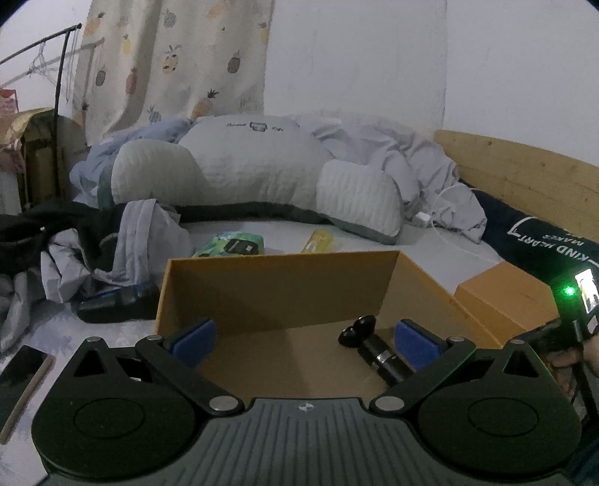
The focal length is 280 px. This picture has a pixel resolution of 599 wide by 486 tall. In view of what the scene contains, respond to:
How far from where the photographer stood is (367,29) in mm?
1116

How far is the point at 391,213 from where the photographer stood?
2.163 feet

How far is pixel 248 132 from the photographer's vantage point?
26.67 inches

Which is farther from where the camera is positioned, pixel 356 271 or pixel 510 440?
pixel 356 271

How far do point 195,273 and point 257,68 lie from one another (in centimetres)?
127.3

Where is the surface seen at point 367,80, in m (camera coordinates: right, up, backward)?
(0.308, 0.935, -1.252)

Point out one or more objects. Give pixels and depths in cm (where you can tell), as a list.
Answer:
- green packet (234,245): 47.5 cm
- open orange box (277,288): 32.6 cm
- yellow packet (319,241): 57.6 cm
- round knob (374,350): 31.0 cm
- phone (20,374)

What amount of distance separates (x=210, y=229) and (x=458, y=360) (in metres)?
0.644

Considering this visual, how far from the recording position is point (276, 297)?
33.2 centimetres

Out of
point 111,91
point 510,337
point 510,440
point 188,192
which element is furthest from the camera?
point 111,91

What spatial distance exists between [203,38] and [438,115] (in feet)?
4.501

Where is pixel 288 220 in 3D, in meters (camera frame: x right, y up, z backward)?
(-0.058, 0.100, -0.769)

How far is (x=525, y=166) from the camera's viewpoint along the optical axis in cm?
87.1

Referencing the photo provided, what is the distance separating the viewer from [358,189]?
26.45 inches

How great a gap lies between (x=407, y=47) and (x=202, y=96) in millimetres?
1150

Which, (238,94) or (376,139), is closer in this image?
(376,139)

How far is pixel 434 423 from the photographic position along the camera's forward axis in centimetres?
4.9

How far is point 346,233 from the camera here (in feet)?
2.411
